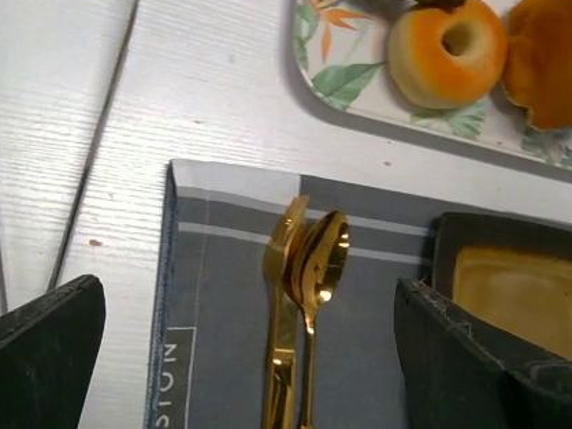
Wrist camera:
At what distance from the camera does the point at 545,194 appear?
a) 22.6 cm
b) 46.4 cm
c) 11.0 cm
b)
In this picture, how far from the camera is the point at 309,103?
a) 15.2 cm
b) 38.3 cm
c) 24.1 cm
b)
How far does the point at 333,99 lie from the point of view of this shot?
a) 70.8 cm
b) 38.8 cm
b)
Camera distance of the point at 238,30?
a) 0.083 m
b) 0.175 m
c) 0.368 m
c)
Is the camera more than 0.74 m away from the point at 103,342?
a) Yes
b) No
b)
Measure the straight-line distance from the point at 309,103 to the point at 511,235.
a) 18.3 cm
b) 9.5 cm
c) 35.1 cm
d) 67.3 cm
a)
